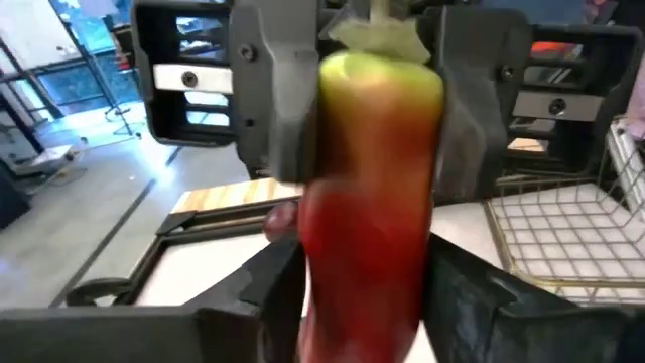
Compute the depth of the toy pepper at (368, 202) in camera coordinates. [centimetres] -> 7.8 centimetres
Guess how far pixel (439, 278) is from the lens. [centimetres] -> 7.9 centimetres
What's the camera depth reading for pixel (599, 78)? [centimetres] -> 12.5 centimetres
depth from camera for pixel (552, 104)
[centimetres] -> 12.3 centimetres
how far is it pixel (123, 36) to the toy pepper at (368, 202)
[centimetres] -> 423.0 centimetres
